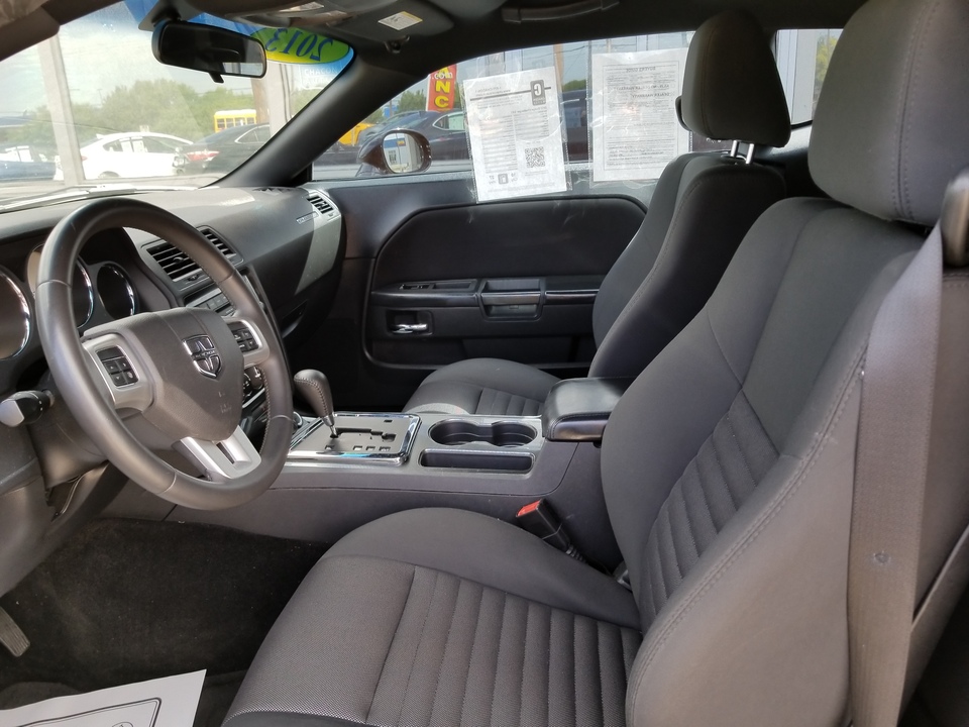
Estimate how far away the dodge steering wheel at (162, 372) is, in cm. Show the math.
Endpoints: (81, 207), (251, 500)
Physical span: about 40.1 cm
Apparent span = sqrt((251 - 81)^2 + (500 - 207)^2) = 339 px
Focal length: about 730 px
Depth = focal length * physical span / apparent span = 730 * 40.1 / 339 = 86.4 cm
